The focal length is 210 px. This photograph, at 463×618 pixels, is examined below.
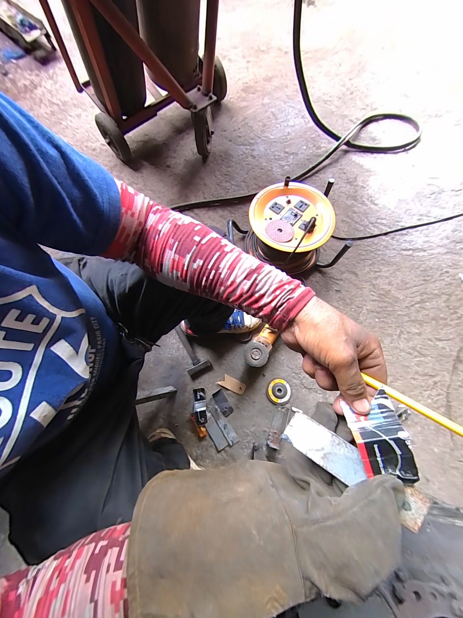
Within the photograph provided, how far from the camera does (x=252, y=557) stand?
0.167 m

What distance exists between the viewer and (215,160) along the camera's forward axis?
1112 mm

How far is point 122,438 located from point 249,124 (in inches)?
63.52

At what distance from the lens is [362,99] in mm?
1281

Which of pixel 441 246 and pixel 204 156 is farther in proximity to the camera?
pixel 204 156

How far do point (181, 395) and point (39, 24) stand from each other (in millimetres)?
2706

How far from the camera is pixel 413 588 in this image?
32.6 cm

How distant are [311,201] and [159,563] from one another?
87.9cm

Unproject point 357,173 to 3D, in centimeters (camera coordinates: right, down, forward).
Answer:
(62.3, -67.2, 103.5)

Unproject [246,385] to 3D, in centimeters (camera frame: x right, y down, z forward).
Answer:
(5.2, 26.6, 73.0)

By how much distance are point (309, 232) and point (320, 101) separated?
1.162m

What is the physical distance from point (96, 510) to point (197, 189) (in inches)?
46.57

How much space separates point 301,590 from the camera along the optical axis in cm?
15.8

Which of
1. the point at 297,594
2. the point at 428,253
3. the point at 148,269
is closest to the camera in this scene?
the point at 297,594

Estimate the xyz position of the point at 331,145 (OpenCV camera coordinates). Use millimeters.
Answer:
(512, -836, 1069)

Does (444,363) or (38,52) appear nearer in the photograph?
(444,363)

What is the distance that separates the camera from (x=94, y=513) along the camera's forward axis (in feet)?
0.809

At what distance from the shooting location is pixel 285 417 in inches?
26.94

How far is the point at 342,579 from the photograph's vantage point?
0.159 meters

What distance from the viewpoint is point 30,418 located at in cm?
18.4

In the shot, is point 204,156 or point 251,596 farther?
point 204,156

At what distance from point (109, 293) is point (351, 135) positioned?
141.2cm

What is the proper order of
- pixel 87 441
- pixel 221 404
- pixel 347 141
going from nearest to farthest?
pixel 87 441, pixel 221 404, pixel 347 141
